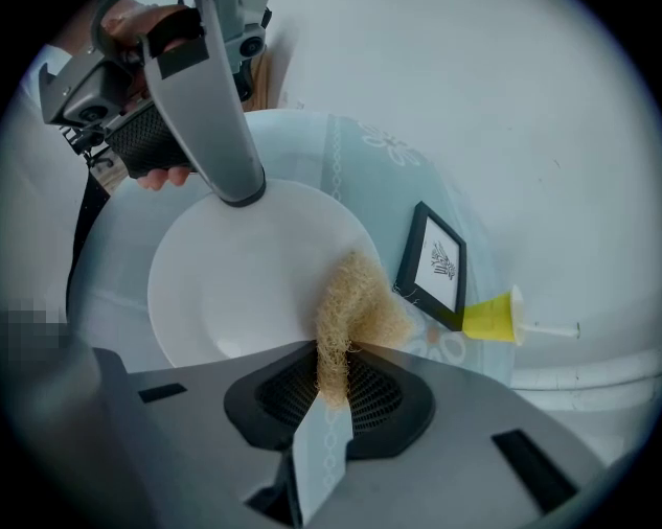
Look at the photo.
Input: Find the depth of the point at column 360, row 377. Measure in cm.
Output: 7.8 centimeters
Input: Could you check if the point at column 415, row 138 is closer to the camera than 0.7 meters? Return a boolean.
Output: true
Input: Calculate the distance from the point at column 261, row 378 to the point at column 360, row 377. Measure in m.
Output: 0.054 meters
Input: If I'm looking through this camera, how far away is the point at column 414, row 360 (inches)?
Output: 2.7 inches
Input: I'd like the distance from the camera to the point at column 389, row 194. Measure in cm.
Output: 21.2 centimeters
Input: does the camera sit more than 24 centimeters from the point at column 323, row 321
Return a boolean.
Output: false
